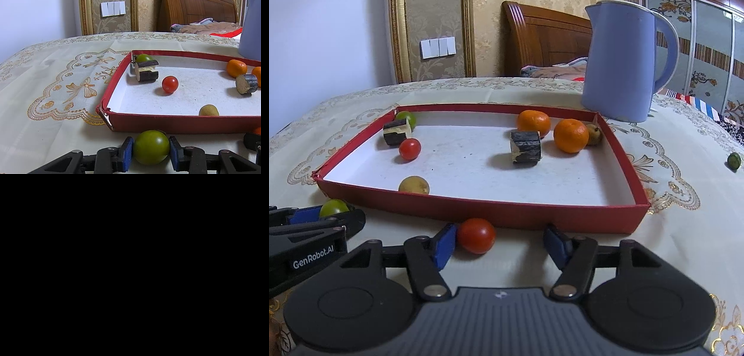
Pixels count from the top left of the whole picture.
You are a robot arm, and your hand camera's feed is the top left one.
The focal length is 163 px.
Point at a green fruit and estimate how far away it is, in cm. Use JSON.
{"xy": [151, 147], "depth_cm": 13.1}
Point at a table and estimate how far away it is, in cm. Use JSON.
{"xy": [33, 131], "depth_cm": 17.8}
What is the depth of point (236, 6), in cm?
221.3
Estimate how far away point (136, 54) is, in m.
0.317
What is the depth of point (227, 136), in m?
0.178
